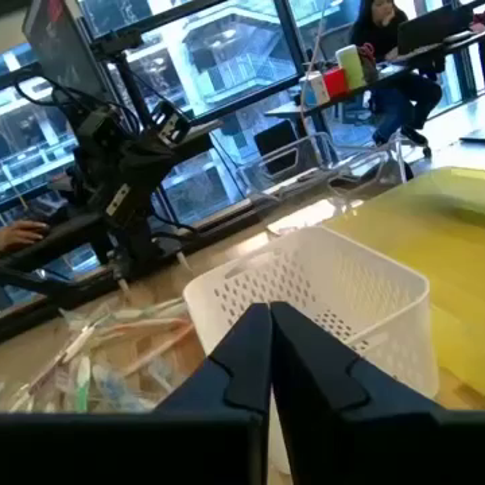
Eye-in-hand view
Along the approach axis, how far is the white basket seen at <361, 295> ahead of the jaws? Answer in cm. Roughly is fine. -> 24
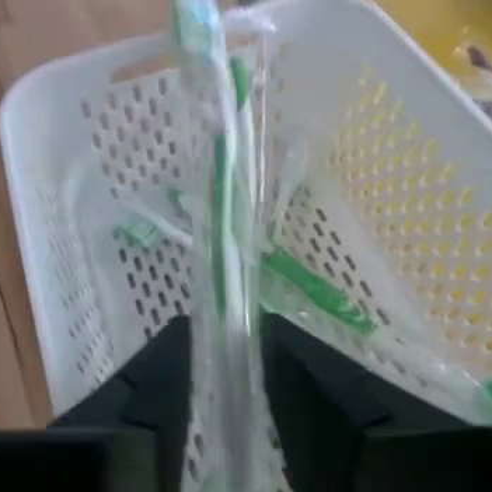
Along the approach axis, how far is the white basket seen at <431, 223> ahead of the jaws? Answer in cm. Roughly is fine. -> 7
